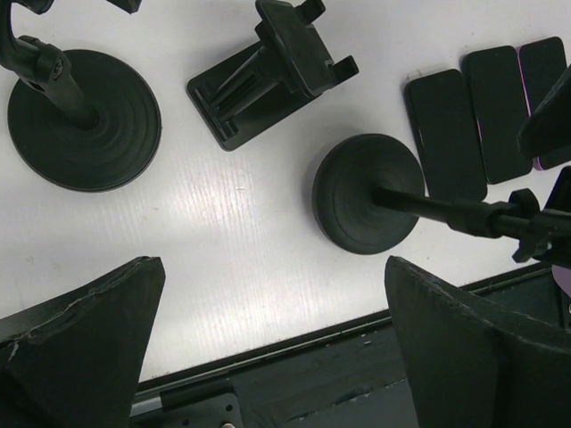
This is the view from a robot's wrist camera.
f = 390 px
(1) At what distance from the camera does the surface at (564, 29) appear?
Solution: 47.4 centimetres
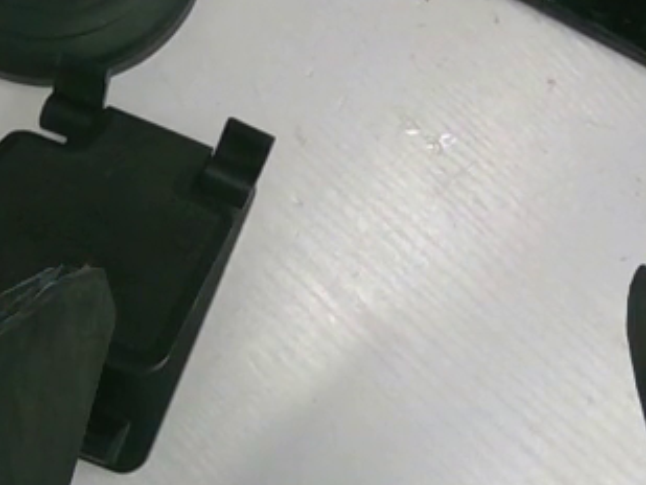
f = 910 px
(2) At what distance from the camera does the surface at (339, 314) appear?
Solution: 33.8 centimetres
